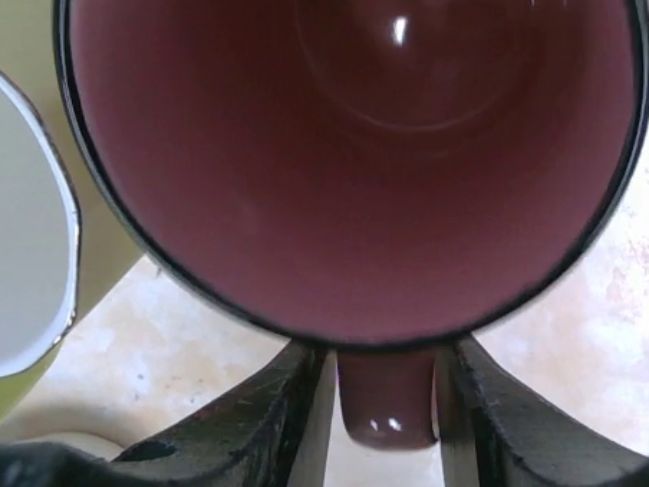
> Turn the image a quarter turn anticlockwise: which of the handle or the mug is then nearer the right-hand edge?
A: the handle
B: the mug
A
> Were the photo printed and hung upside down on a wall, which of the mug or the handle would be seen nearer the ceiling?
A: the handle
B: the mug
A
